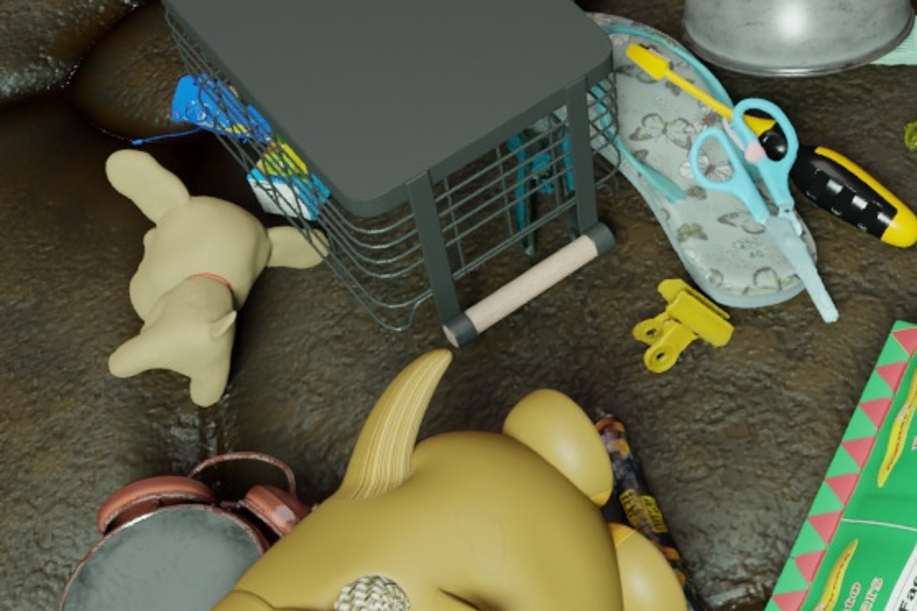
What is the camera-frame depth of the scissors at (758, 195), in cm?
81.8
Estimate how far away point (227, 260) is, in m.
0.78
